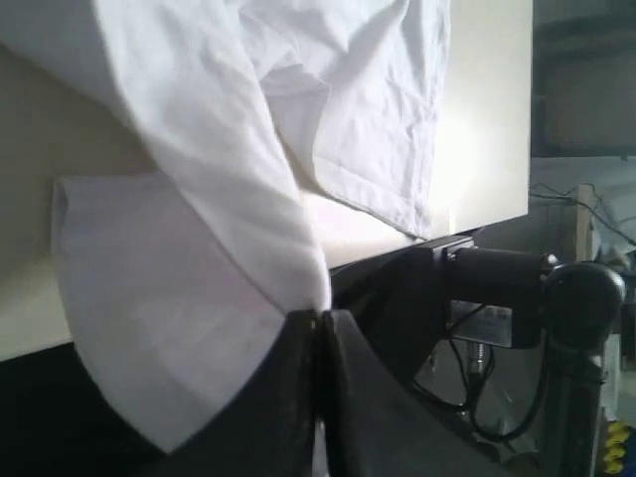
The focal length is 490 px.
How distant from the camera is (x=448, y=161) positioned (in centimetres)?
56.4

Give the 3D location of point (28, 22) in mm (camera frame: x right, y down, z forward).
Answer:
(-104, -70, 179)

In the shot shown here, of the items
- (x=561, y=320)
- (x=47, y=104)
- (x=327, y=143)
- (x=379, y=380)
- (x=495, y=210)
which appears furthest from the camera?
(x=495, y=210)

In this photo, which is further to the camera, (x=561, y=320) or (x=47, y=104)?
(x=561, y=320)

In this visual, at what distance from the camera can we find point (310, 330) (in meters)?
0.10

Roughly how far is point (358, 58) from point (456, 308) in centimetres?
26.8

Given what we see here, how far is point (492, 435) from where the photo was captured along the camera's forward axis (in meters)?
0.48

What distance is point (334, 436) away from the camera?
3.53 inches

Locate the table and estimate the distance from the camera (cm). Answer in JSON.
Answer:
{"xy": [486, 108], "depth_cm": 67.0}

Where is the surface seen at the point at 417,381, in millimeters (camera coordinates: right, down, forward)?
(102, 165, 494)

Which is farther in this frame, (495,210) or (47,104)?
(495,210)

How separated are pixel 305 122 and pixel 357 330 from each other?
23.4 cm

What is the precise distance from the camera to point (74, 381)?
21.7cm

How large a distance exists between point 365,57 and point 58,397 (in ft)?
1.02

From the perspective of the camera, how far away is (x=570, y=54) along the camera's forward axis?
2.64m

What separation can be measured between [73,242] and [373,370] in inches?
6.24

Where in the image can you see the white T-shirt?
[200,149]

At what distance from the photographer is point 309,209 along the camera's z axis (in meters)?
0.35

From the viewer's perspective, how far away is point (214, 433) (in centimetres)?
6.8
